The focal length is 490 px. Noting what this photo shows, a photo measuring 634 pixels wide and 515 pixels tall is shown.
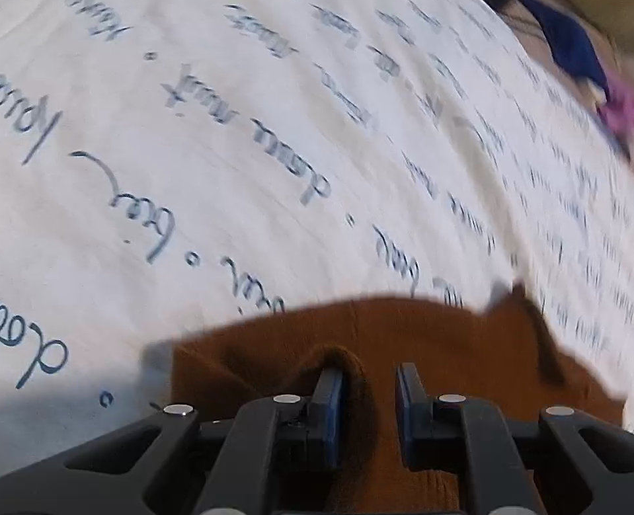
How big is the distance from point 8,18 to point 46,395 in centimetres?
15.5

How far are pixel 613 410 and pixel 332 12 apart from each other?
36.5 centimetres

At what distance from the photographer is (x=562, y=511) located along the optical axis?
7.0cm

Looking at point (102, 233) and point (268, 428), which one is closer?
point (268, 428)

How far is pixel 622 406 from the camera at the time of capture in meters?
0.335

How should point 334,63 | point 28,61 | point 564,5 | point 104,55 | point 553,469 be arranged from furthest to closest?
point 564,5 > point 334,63 > point 104,55 > point 28,61 > point 553,469

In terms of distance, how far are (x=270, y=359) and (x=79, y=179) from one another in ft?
0.332

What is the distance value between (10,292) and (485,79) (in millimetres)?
410

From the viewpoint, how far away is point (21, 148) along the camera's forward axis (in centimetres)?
15.9

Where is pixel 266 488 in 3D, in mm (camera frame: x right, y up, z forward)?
(-8, -35, 70)

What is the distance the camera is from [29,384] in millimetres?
139

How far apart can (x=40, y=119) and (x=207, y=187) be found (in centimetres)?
7.7

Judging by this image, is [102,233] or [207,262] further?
[207,262]

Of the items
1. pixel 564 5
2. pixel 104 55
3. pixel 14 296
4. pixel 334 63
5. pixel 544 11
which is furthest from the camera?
pixel 564 5

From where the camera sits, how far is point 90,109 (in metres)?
0.182

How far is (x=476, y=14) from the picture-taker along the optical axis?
464mm

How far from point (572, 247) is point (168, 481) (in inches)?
16.20

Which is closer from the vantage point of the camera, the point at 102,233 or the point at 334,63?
the point at 102,233

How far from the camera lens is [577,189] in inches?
17.97

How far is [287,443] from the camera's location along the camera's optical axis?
0.092 m

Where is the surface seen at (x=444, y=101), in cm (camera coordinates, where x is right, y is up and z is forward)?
(9.2, 11.5, 34.3)

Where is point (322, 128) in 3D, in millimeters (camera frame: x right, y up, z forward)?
(2, 68, 258)

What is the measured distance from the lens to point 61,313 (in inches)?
6.05
